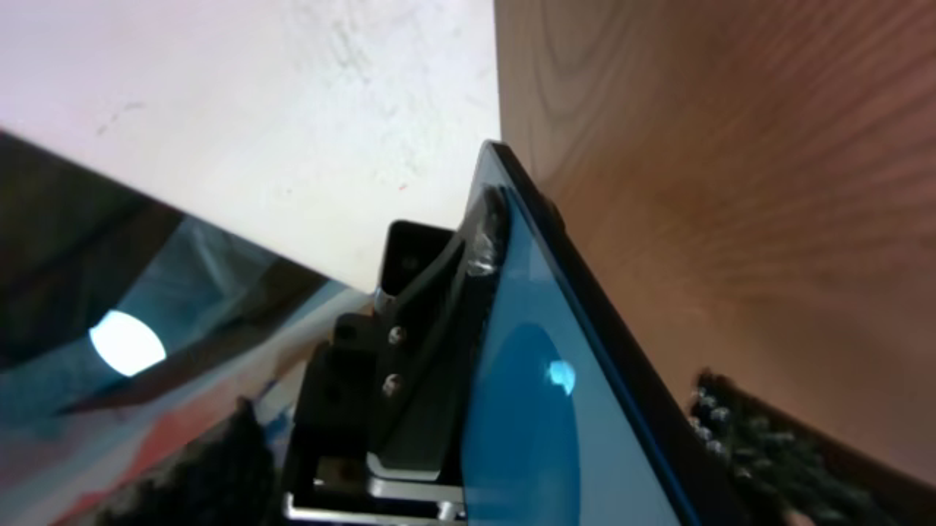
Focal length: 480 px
- How big a vertical shift, in the gripper frame, aims the gripper at the glowing phone at x=549, y=424?
- 0.003 m up.
- What side-to-side motion aligns the claw with the glowing phone at x=549, y=424?
- 0.017 m right.
